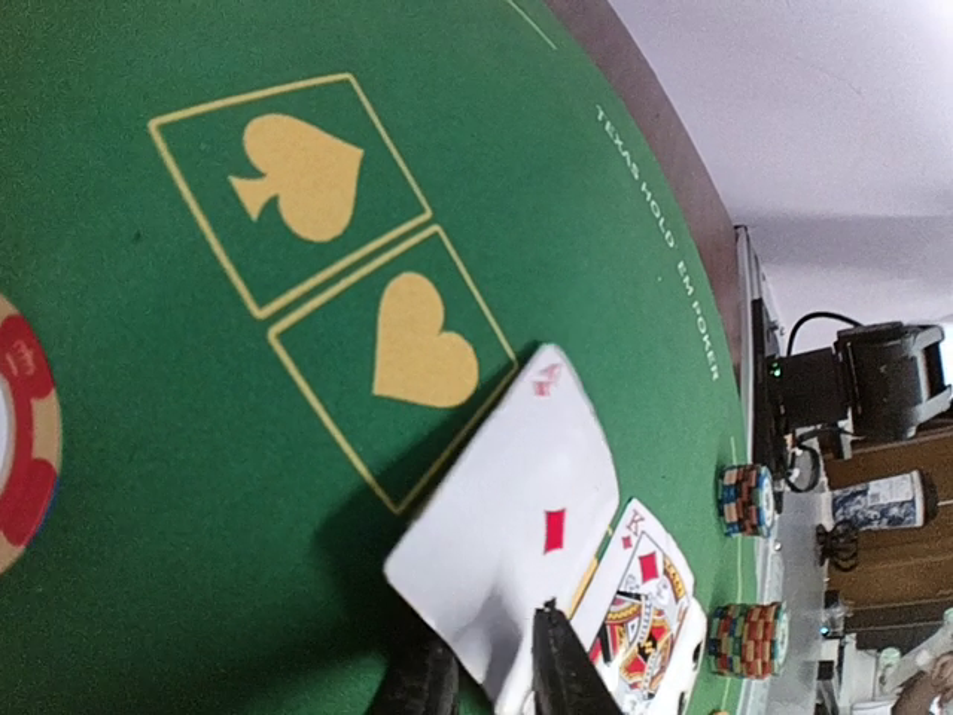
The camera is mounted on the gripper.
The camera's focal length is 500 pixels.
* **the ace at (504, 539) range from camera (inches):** 4
